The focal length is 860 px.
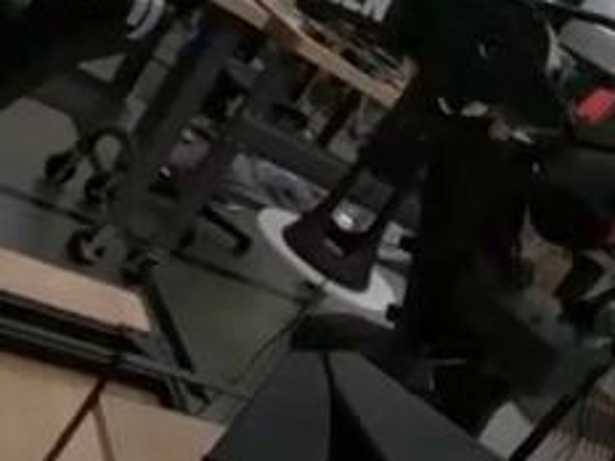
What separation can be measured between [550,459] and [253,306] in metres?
1.27

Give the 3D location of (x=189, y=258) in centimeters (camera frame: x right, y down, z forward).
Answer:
(-46.6, 10.9, 333.8)

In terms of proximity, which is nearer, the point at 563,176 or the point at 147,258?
the point at 563,176

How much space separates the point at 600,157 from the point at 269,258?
3.25 m

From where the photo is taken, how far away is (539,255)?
480 mm

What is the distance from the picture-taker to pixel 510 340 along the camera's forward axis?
18.84 inches

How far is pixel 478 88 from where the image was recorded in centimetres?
47.3

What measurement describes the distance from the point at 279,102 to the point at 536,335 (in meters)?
2.55

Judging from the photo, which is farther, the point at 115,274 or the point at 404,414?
the point at 115,274

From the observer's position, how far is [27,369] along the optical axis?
792 mm

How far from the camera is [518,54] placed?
0.46 meters

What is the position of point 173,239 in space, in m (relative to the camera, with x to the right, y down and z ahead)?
(-0.475, 0.033, 2.999)

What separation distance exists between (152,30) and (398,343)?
0.27 meters

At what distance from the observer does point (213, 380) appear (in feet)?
8.77

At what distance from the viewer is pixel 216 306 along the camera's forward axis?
10.279 feet

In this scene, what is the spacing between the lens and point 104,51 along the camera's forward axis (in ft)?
1.88

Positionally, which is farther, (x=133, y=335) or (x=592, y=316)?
(x=133, y=335)

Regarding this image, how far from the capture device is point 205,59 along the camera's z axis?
2817 millimetres

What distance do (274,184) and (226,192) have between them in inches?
6.79

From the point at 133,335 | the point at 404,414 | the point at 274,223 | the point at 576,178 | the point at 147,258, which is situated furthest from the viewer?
the point at 147,258

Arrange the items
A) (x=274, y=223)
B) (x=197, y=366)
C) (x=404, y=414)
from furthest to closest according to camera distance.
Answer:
(x=197, y=366) → (x=274, y=223) → (x=404, y=414)

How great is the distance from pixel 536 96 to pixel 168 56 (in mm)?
2775

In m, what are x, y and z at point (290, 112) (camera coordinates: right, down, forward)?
(-0.070, -0.430, 3.157)
